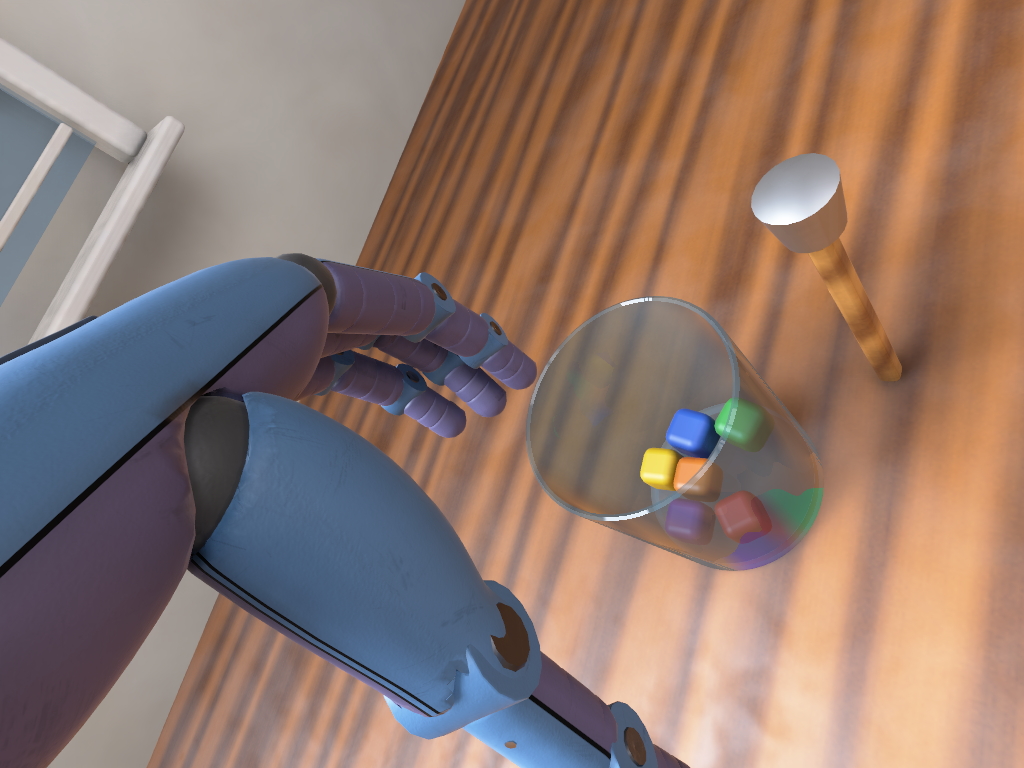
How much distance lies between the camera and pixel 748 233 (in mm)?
392

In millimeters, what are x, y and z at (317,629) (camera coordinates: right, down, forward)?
(-28, 35, 86)

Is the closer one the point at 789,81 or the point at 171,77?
the point at 789,81

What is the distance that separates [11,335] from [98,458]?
1133 millimetres

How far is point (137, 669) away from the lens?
1.067 meters

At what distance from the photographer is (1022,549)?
24.4 centimetres

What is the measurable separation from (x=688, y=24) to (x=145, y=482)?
0.583 m

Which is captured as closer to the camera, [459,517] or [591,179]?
[459,517]

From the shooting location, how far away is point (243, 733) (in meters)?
0.520

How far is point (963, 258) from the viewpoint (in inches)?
11.91

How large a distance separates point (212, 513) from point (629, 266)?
0.403 metres

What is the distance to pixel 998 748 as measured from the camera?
226mm

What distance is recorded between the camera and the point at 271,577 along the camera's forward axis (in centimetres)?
8.2

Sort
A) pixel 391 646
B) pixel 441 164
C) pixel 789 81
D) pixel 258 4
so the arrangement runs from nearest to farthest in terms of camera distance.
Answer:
pixel 391 646, pixel 789 81, pixel 441 164, pixel 258 4

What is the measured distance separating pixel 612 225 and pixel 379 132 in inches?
43.05

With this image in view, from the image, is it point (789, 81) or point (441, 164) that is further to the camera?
point (441, 164)

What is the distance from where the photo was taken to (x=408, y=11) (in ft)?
4.737

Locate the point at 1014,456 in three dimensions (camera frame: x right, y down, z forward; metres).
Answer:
(0.214, 0.031, 0.258)

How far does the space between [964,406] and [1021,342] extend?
0.037 metres

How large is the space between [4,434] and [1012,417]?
0.338m

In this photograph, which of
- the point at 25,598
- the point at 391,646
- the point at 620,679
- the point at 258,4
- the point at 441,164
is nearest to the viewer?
the point at 25,598

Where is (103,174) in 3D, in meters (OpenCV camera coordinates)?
(-0.684, -0.351, 1.012)

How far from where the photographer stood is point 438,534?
0.313ft
